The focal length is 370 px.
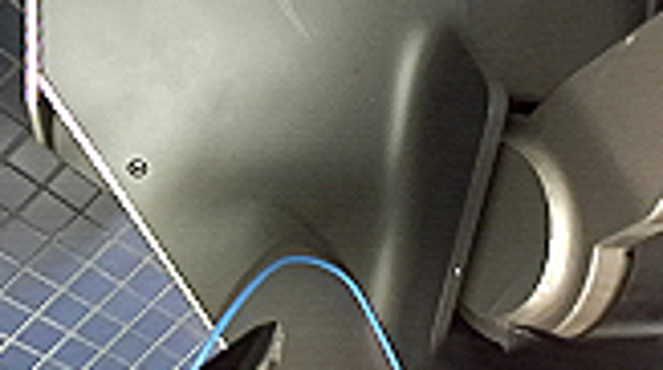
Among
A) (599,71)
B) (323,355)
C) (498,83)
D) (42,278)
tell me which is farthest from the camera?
(42,278)

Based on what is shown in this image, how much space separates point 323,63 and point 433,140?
0.256 ft

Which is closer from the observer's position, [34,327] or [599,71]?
[599,71]

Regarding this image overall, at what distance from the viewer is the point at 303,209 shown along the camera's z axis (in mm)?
218

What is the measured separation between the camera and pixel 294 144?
0.688 ft

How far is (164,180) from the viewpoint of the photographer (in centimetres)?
19.5

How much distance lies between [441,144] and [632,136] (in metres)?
0.09

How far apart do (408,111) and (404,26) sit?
0.05 metres

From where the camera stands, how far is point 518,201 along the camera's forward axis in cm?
19.0

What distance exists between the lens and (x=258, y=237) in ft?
0.70

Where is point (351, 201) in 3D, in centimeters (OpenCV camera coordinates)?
(1.2, 1.0, 22.4)

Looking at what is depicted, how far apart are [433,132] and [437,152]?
1.2cm

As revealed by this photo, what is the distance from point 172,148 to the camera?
0.19 metres

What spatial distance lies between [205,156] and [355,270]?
11.6 centimetres

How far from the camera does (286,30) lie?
200mm

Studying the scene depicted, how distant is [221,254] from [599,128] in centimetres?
19.9

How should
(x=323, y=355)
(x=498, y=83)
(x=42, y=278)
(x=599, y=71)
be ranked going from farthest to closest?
(x=42, y=278), (x=323, y=355), (x=498, y=83), (x=599, y=71)

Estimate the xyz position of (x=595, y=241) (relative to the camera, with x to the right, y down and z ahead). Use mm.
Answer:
(116, 25, 159)

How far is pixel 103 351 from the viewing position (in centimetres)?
53.2

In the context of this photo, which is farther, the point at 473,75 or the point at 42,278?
the point at 42,278

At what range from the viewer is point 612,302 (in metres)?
0.16

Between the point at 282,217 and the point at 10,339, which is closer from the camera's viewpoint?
the point at 282,217

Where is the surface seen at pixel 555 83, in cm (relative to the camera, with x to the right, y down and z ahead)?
(17.3, -7.9, 28.5)
